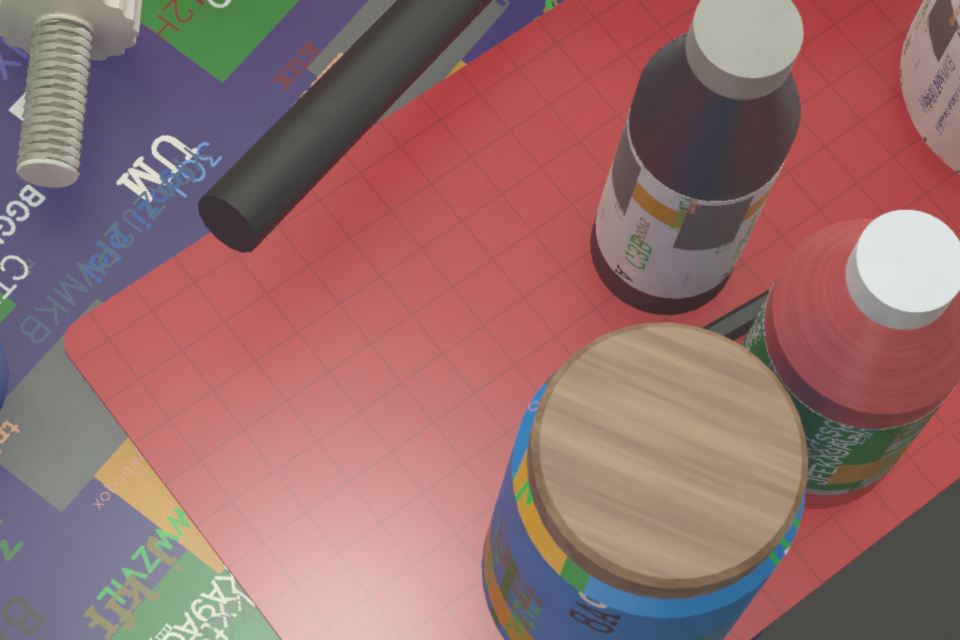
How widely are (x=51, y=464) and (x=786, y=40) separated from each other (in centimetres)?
26.6

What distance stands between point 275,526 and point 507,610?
83 mm

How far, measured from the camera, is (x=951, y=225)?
80.7cm

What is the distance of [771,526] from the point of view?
633mm

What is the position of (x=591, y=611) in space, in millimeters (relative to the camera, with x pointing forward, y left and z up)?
(653, -30, -78)

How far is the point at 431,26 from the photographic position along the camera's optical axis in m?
0.754

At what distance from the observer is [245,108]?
0.804m

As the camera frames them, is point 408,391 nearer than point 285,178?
No

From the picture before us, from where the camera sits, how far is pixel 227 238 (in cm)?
72.1

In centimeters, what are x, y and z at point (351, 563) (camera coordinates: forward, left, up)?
(74.8, 4.0, -7.5)

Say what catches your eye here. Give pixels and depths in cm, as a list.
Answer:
- bolt (62, 75): 76.8 cm
- bottle (863, 344): 67.0 cm

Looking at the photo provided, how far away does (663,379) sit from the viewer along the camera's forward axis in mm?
645

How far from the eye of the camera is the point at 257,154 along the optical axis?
0.718 metres

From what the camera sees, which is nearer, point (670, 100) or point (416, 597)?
point (670, 100)

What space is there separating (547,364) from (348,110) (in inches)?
4.27

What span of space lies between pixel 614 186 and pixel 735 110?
0.079 meters

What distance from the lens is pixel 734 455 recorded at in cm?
63.9
